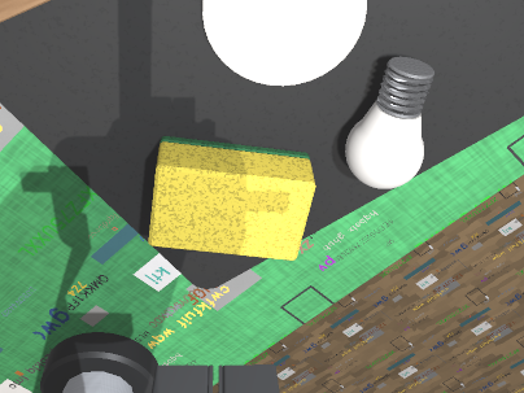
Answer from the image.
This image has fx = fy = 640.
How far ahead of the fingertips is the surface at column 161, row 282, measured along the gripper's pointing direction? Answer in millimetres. It's 256 mm.
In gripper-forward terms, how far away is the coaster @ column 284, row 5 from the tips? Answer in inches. About 10.0 in.
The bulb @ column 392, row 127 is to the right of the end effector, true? yep
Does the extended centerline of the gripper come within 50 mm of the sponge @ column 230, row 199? nope
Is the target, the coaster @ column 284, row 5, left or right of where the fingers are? I'm going with right.
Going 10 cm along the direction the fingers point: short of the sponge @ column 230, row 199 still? yep
